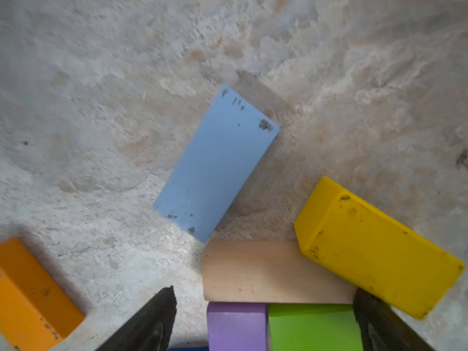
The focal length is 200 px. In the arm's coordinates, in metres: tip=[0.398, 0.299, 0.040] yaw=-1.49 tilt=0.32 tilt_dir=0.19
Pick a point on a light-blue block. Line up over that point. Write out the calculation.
Light-blue block: at (234, 135)
Where the gripper would land: (261, 292)
Offset right in the image: about -0.011 m
Offset up in the image: about 0.070 m
Image right, in the arm's axes = (cos(yaw), sin(yaw)) = (cos(-1.49), sin(-1.49)) = (0.081, -0.997)
Image up, in the arm's axes = (-sin(yaw), cos(yaw)) = (0.997, 0.081)
Move = offset right * image right + offset up * image up = -0.011 * (0.081, -0.997) + 0.070 * (0.997, 0.081) = (0.069, 0.017) m
Goal = tip + move = (0.398, 0.299) + (0.069, 0.017) = (0.467, 0.316) m
Length of the move = sqrt(0.069^2 + 0.017^2) = 0.071 m
Lined up already (within 0.02 m)? 0.071 >= 0.02, so no
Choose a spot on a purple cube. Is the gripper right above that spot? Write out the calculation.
Purple cube: at (236, 321)
Where the gripper would land: (261, 292)
Offset right in the image: about -0.013 m
Offset up in the image: about -0.015 m
Image right, in the arm's axes = (cos(yaw), sin(yaw)) = (cos(-1.49), sin(-1.49)) = (0.081, -0.997)
Image up, in the arm's axes = (-sin(yaw), cos(yaw)) = (0.997, 0.081)
Move = offset right * image right + offset up * image up = -0.013 * (0.081, -0.997) + (-0.015) * (0.997, 0.081) = (-0.016, 0.012) m
Goal = tip + move = (0.398, 0.299) + (-0.016, 0.012) = (0.382, 0.311) m
Length of the move = sqrt((-0.016)^2 + 0.012^2) = 0.02000 m
Lined up (within 0.02 m)? 0.02000 >= 0.02, so no
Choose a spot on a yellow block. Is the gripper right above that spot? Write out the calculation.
Yellow block: at (369, 248)
Where the gripper would land: (261, 292)
Offset right in the image: about 0.042 m
Offset up in the image: about 0.030 m
Image right, in the arm's axes = (cos(yaw), sin(yaw)) = (cos(-1.49), sin(-1.49)) = (0.081, -0.997)
Image up, in the arm's axes = (-sin(yaw), cos(yaw)) = (0.997, 0.081)
Move = offset right * image right + offset up * image up = 0.042 * (0.081, -0.997) + 0.030 * (0.997, 0.081) = (0.033, -0.039) m
Goal = tip + move = (0.398, 0.299) + (0.033, -0.039) = (0.431, 0.260) m
Length of the move = sqrt(0.033^2 + (-0.039)^2) = 0.051 m
Lined up (within 0.02 m)? 0.051 >= 0.02, so no
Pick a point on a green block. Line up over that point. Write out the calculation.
Green block: at (307, 327)
Where the gripper would land: (261, 292)
Offset right in the image: about 0.023 m
Offset up in the image: about -0.018 m
Image right, in the arm's axes = (cos(yaw), sin(yaw)) = (cos(-1.49), sin(-1.49)) = (0.081, -0.997)
Image up, in the arm's axes = (-sin(yaw), cos(yaw)) = (0.997, 0.081)
Move = offset right * image right + offset up * image up = 0.023 * (0.081, -0.997) + (-0.018) * (0.997, 0.081) = (-0.016, -0.024) m
Goal = tip + move = (0.398, 0.299) + (-0.016, -0.024) = (0.382, 0.275) m
Length of the move = sqrt((-0.016)^2 + (-0.024)^2) = 0.029 m
Lined up already (within 0.02 m)? 0.029 >= 0.02, so no
